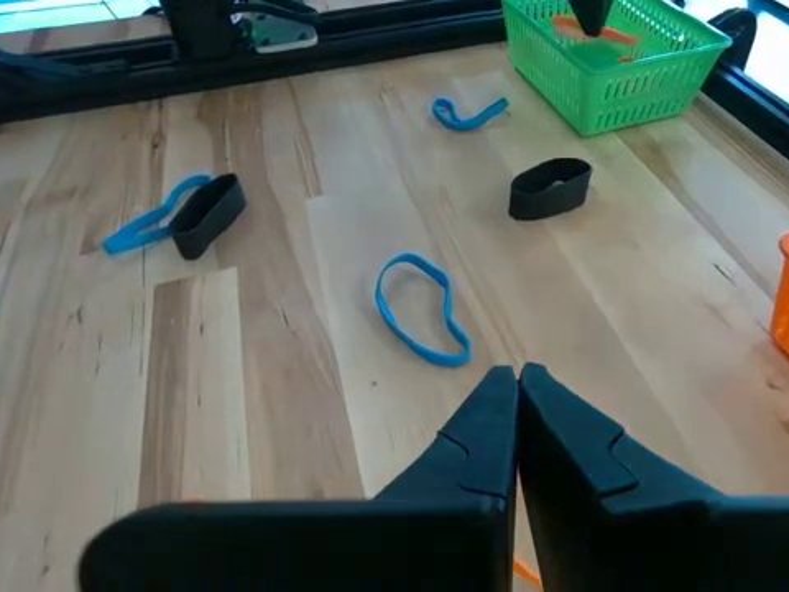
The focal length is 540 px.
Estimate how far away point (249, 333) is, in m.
0.268
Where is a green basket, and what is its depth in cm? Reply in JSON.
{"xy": [609, 96], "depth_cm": 35.3}
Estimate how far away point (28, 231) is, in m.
0.323
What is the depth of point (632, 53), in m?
0.442
